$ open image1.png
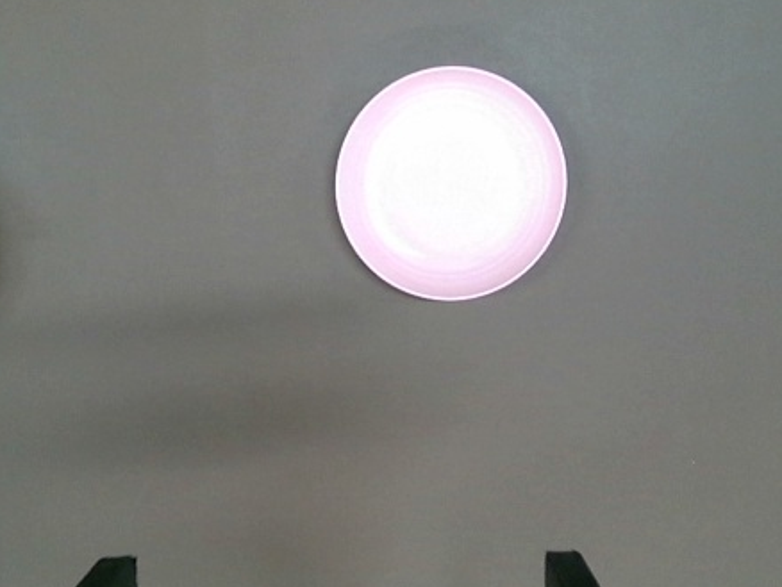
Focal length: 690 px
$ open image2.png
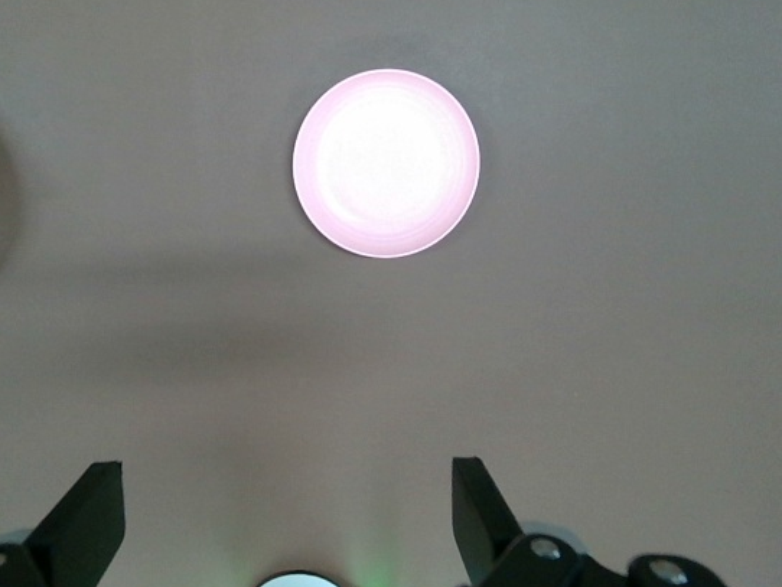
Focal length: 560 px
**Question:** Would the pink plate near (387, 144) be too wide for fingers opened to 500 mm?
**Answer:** No.

